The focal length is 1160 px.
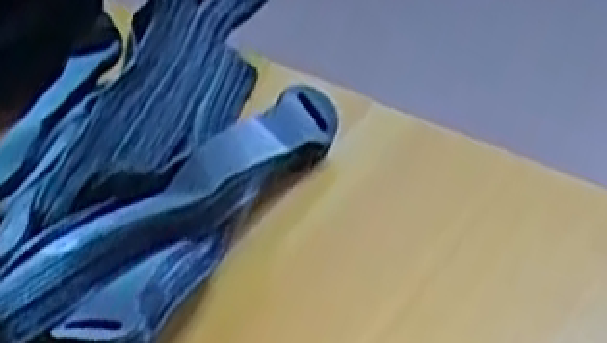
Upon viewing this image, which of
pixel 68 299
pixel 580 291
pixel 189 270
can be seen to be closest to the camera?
pixel 68 299

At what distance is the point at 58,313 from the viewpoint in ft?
1.201

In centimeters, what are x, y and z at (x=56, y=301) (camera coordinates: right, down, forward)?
(-7.9, 4.1, 36.9)

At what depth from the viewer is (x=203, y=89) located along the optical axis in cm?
49.1

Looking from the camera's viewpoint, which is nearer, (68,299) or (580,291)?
(68,299)

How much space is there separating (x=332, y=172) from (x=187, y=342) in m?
0.102

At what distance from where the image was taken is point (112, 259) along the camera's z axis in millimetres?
388

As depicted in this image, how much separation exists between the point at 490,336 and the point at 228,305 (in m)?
0.106

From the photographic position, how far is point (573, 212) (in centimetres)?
46.0

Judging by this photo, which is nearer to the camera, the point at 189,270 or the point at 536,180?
the point at 189,270

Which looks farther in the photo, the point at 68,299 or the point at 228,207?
the point at 228,207

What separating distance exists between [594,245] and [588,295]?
20 mm

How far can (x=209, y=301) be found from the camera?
0.450m

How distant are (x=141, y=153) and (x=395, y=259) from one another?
11.1 centimetres

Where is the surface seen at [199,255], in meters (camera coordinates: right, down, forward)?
(-0.037, 0.030, 0.418)

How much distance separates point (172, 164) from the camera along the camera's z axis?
449 mm

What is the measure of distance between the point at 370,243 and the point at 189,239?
9.2 centimetres

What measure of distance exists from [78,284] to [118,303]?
0.015m

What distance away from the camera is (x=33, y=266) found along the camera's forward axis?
37.7 cm

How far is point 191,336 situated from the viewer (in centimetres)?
44.1

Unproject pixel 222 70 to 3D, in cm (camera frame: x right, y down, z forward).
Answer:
(-3.5, -4.4, 51.1)

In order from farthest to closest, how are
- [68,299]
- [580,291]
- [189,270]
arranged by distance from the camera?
[580,291]
[189,270]
[68,299]

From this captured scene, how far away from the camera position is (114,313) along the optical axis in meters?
0.370
